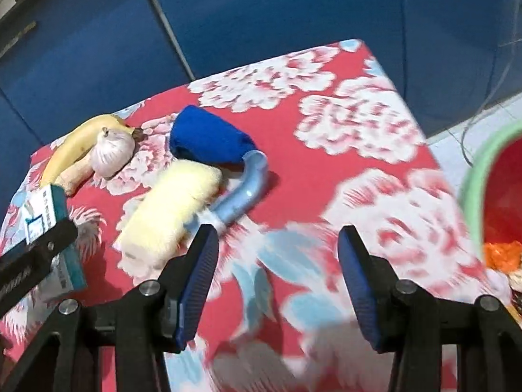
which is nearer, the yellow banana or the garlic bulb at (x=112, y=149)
garlic bulb
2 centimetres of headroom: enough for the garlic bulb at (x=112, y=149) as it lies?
no
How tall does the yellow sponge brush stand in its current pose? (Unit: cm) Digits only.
2.5
